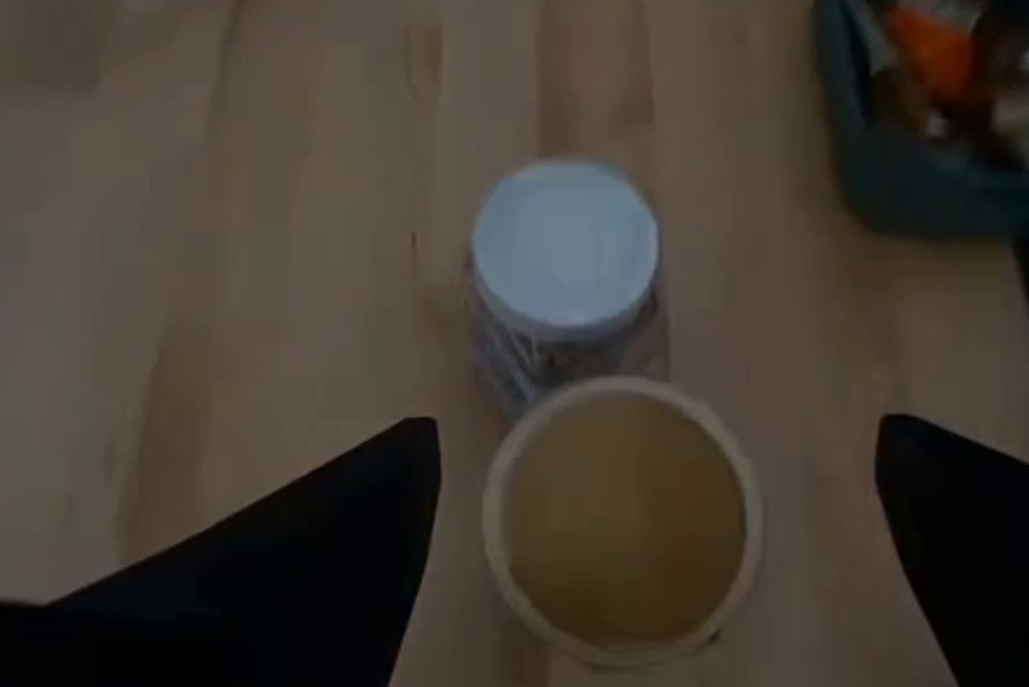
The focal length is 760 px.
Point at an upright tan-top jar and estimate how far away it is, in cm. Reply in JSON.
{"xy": [619, 517], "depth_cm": 15.8}
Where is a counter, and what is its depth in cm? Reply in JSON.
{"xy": [123, 247], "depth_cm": 28.5}
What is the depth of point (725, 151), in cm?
32.4
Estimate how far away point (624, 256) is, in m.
0.18
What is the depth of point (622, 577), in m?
0.15
